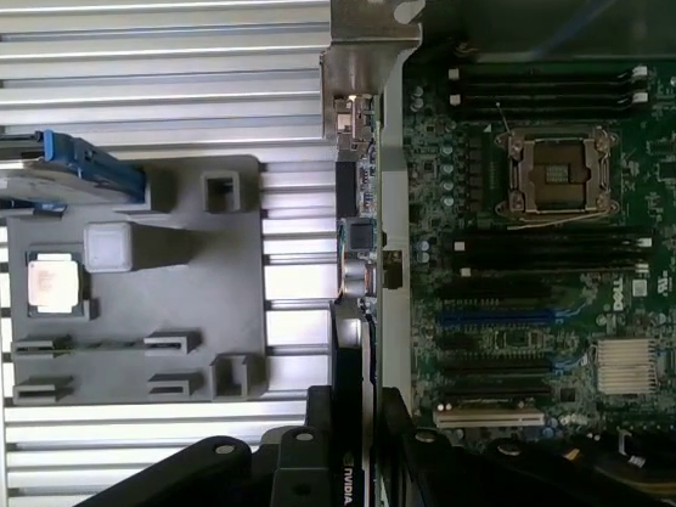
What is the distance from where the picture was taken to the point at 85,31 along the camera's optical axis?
0.405 m

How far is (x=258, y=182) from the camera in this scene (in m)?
0.408

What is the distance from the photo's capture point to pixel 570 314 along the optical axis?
0.392 metres

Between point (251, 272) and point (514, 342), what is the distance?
226mm

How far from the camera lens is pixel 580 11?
30.9 centimetres

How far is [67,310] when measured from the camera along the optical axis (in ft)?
1.274

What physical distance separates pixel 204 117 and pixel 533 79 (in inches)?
10.79

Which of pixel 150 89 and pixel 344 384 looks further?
pixel 150 89

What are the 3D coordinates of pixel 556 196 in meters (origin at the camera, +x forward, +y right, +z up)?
(0.394, 0.177, 0.046)

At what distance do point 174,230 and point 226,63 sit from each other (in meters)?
0.152

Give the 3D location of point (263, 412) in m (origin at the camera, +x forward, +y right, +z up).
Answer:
(0.415, -0.065, -0.138)

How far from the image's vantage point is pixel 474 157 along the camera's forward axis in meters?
0.387

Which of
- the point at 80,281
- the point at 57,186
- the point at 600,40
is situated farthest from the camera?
the point at 80,281

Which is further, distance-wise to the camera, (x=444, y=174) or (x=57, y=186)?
(x=444, y=174)

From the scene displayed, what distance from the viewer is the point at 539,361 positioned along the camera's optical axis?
0.396m

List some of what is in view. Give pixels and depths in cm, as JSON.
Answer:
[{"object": "motherboard", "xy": [538, 272], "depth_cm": 39.6}, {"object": "card", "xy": [349, 444], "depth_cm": 14.7}]

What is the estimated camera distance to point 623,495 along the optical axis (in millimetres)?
91

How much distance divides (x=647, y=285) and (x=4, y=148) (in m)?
0.470
